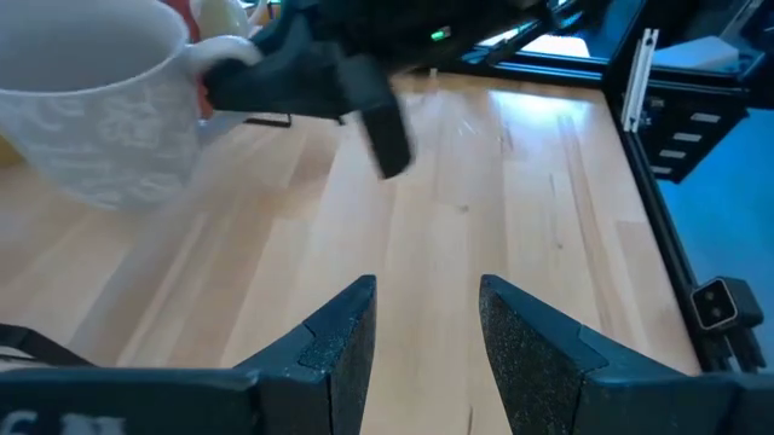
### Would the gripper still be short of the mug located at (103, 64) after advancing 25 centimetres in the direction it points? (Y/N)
N

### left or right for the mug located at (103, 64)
left

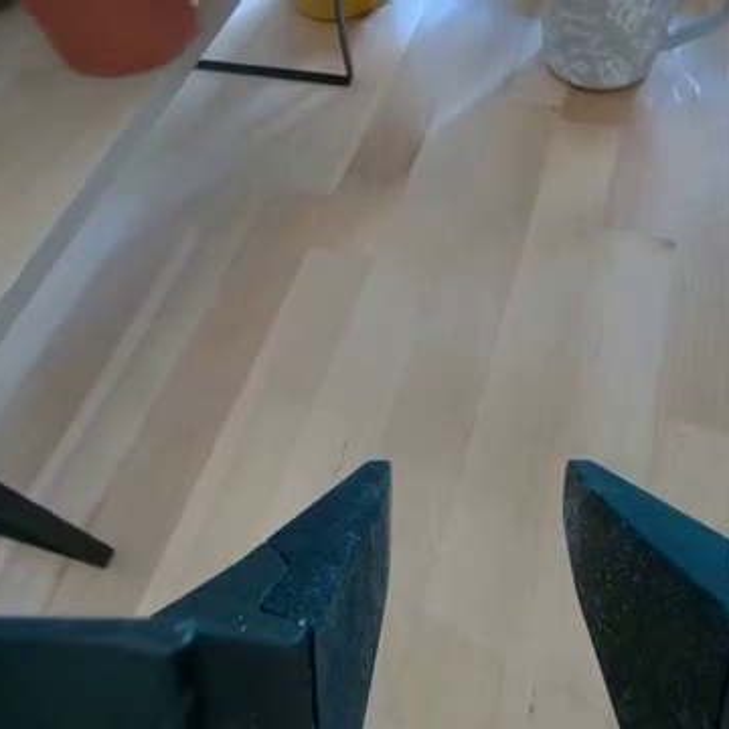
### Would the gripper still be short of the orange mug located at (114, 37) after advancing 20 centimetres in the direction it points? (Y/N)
Y

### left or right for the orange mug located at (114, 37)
left

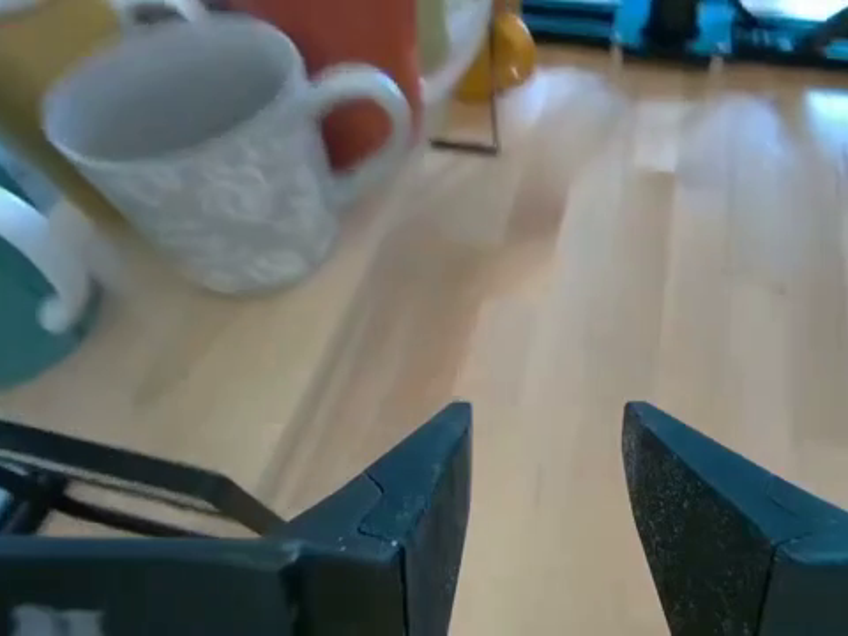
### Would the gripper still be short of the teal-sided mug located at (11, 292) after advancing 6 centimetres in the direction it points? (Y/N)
Y

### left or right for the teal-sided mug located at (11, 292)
left

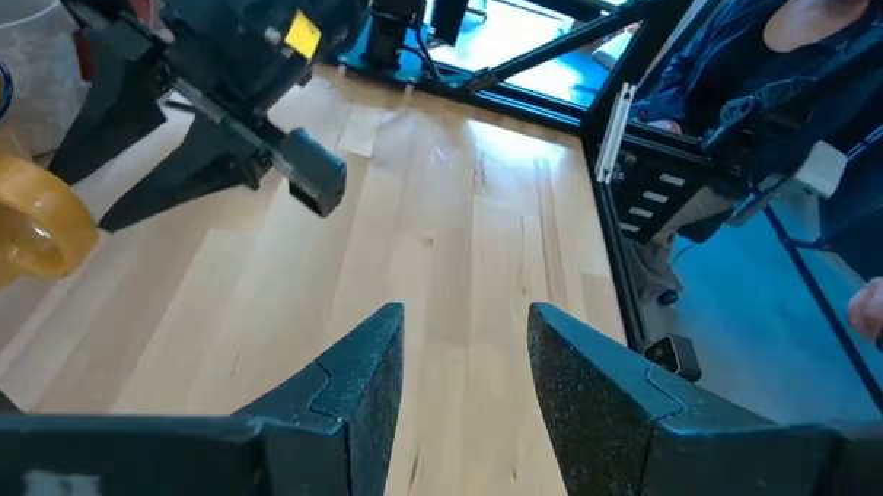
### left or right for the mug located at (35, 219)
left

